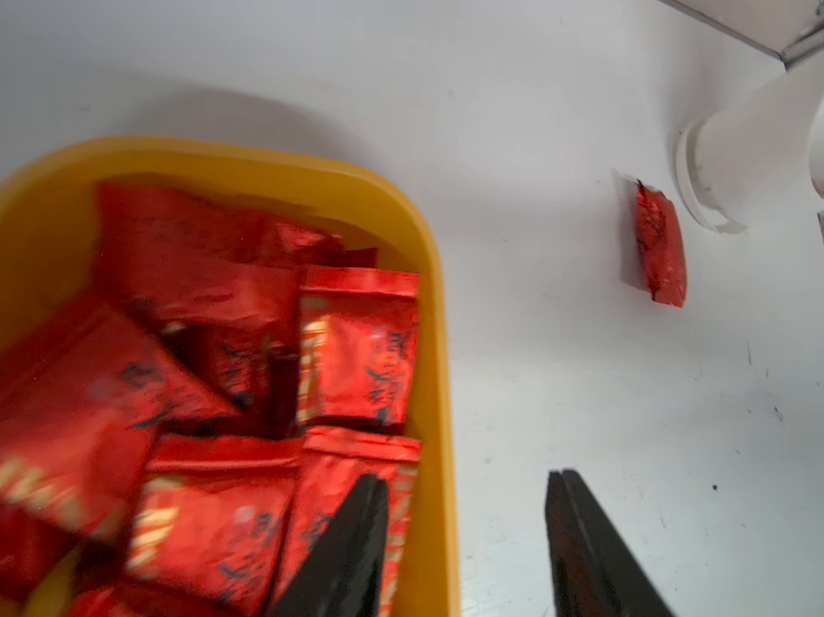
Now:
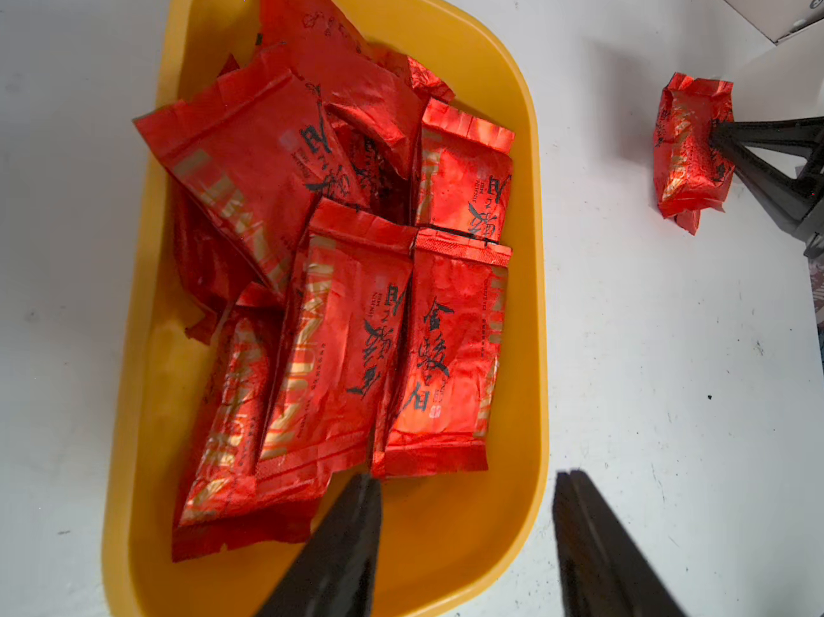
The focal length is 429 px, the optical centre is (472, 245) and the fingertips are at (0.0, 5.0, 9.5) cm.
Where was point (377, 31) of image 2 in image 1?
[251, 188]
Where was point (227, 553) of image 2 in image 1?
out of view
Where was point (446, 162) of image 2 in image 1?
[333, 328]
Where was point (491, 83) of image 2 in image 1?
[391, 218]
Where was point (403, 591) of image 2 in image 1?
out of view
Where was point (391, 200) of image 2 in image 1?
[282, 372]
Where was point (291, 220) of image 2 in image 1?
[117, 470]
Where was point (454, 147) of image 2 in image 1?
[343, 309]
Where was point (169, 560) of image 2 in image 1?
out of view
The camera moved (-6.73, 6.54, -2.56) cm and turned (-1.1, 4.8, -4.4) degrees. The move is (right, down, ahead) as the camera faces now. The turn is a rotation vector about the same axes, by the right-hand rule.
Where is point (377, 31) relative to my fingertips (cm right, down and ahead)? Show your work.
Same point in image 1: (251, 188)
Lens distortion: small
Corrected for the turn = (251, 188) rotated by (1.1, -4.8, 4.4) degrees = (208, 158)
Disparity in x = 208 - 377 = -169 px
Pixels from centre = 208 - 472 = -264 px
Depth = (focal length · move right - pixels from centre · move ahead) / disparity = (429 · (-6.73) - (-264) · (-2.56)) / (-169) = (-2887.17 - 675.84) / (-169) = -3563.01 / (-169) = 21.1 cm
Right of the camera ≈ -4.6 cm
Down from the camera ≈ -9.9 cm
Offset = (right, down, depth) - fingertips = (-4.6, -9.9, 21.1) - (0.0, 5.0, 9.5) = (-4.6, -14.9, 11.6) cm
Would the fingertips close on that exact spot? no
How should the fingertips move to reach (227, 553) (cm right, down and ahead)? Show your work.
Same point in image 1: out of view, so can't triangulate
Depth ≈ 16.6 cm
Right of the camera ≈ -9.5 cm
Down from the camera ≈ 11.2 cm
Offset = (right, down, depth) - fingertips = (-9.5, 11.2, 16.6) - (0.0, 5.0, 9.5) = (-9.5, 6.2, 7.1) cm
Would the fingertips close on that exact spot? no
